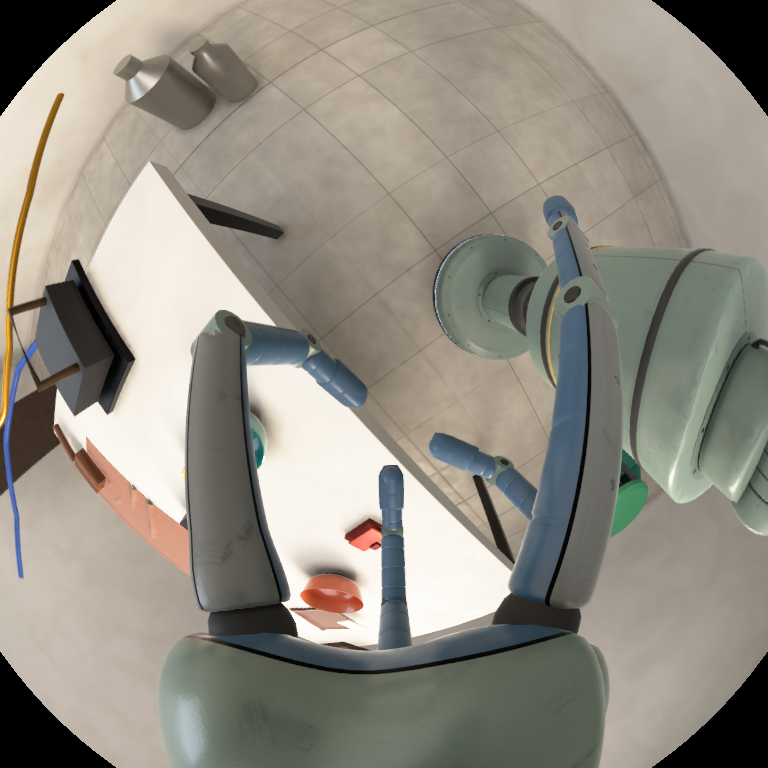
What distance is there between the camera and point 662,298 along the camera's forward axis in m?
0.160

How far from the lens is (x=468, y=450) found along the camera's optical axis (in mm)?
141

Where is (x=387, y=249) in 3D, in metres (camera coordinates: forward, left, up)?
(1.034, -0.014, 0.534)

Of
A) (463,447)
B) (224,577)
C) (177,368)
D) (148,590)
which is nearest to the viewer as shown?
(224,577)

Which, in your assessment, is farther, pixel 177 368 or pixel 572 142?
pixel 572 142

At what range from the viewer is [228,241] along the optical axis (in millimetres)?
1005

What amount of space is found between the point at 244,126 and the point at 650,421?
1.616m

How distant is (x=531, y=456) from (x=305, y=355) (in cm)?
160.6

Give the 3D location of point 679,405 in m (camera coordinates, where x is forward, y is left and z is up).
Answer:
(0.139, -0.241, -0.018)

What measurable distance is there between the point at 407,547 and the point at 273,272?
3.658 feet

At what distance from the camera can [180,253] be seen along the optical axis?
36.5cm

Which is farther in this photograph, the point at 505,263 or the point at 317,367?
the point at 505,263

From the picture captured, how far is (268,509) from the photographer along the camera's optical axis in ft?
1.875

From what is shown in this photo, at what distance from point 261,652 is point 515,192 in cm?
135.7

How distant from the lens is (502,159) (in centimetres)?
85.8

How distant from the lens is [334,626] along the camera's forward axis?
0.855 m

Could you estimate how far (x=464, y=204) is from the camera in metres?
0.952

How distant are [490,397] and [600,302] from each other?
1298 millimetres

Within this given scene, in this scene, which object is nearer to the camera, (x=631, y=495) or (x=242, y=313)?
(x=242, y=313)

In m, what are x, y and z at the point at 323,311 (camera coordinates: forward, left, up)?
(1.131, 0.252, 0.302)

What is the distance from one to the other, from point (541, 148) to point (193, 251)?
140.3 centimetres

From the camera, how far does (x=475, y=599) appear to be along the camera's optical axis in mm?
749

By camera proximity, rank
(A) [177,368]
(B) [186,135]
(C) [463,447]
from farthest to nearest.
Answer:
(B) [186,135] > (A) [177,368] > (C) [463,447]
